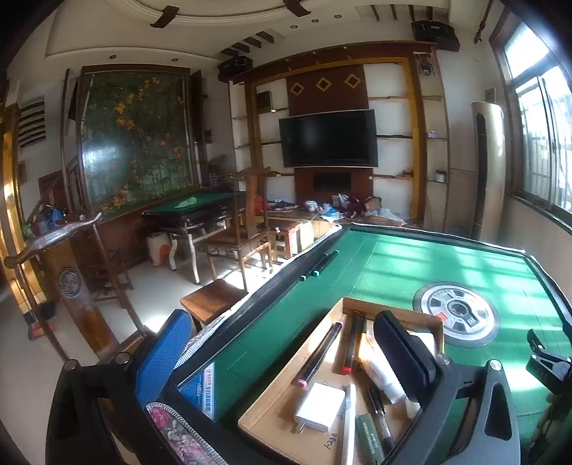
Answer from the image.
I'd like to know the distance between point (127,188) and the glossy white plastic charger at (320,406).
1) 154 cm 2) 634 cm 3) 313 cm
=> 3) 313 cm
What is the depth value of point (217,111)?
1) 312 cm 2) 222 cm
=> 1) 312 cm
What's the range from the camera to the glossy white plastic charger at (320,406)?
1) 21 cm 2) 11 cm 3) 5 cm 4) 3 cm
=> 1) 21 cm
I want the one farther from the camera, point (240,278) or point (127,188).
1) point (240,278) 2) point (127,188)
=> 2) point (127,188)
how much further is point (165,210) than point (233,385) from the cam
1) 691 cm 2) 150 cm 3) 322 cm
=> 2) 150 cm
